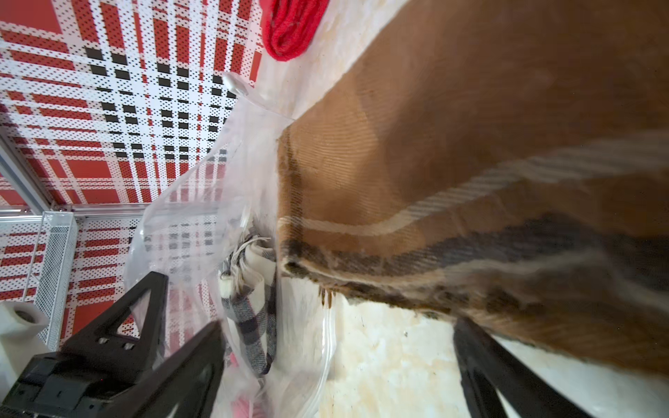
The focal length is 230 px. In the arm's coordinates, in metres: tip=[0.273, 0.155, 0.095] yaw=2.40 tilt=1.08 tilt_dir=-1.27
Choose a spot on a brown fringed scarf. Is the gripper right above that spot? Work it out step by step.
Brown fringed scarf: at (416, 198)
Spot straight below the gripper: (460, 297)
Gap right in the image ≈ 0.005 m, ignoring height (the point only appears left of the landing spot because of the viewpoint)
Gap up in the image ≈ 0.054 m
Image right, in the arm's axes = (cos(yaw), sin(yaw)) = (cos(2.40), sin(2.40)) = (-0.737, 0.675)
Image up, in the arm's axes = (-sin(yaw), cos(yaw)) = (-0.675, -0.737)
Move = gap right × image right + gap up × image up = 0.005 × (-0.737, 0.675) + 0.054 × (-0.675, -0.737) = (-0.040, -0.036) m
Target = tip + move = (0.273, 0.155) + (-0.040, -0.036) = (0.233, 0.119) m
Length of the move = √((-0.040)² + (-0.036)²) = 0.054 m
Lined up (within 0.02 m)? 0.054 ≥ 0.02, so no
